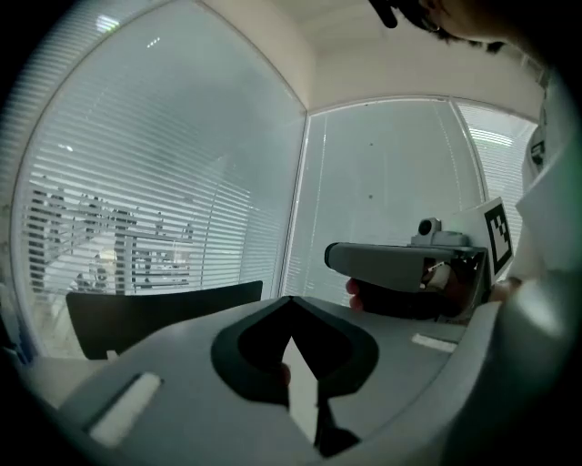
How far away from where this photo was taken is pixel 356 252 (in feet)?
0.30

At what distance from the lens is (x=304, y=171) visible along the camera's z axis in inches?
37.81

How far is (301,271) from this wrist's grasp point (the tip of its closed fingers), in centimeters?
80.4

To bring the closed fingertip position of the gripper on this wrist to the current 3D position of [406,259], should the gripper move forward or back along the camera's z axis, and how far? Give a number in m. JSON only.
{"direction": "back", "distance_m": 0.036}

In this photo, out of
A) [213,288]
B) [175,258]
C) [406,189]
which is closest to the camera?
[175,258]

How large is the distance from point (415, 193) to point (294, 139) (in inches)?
33.46

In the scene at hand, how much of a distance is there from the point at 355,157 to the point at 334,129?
314 millimetres

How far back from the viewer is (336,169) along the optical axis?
83.2cm

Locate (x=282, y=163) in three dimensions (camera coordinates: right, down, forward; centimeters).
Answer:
(-6.2, -42.8, 80.6)

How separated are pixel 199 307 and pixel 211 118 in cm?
73.6

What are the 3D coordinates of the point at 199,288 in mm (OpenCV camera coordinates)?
(-361, 224, 453)

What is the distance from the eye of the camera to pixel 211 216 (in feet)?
1.60

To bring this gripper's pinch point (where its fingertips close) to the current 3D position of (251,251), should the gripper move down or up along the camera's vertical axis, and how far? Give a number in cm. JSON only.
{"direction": "down", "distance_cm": 4.9}

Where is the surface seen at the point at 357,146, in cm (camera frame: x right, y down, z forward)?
(42.8, -56.0, 76.2)

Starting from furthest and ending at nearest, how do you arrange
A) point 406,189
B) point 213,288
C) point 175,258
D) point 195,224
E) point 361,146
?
point 361,146
point 406,189
point 213,288
point 195,224
point 175,258

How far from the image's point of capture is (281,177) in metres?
0.82

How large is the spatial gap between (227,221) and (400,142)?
106.6 cm

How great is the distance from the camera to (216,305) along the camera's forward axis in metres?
0.49

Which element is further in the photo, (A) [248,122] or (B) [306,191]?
(B) [306,191]

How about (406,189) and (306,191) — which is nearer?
(406,189)

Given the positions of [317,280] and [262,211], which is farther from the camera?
[317,280]

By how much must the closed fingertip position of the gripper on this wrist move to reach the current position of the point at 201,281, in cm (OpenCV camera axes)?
(-36.3, 14.3, 35.2)

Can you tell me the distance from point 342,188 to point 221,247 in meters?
0.74

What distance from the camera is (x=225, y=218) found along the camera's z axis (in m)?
0.54

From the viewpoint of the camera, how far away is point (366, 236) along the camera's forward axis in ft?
2.30

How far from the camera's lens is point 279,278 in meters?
0.90

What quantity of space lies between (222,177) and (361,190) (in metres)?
0.73
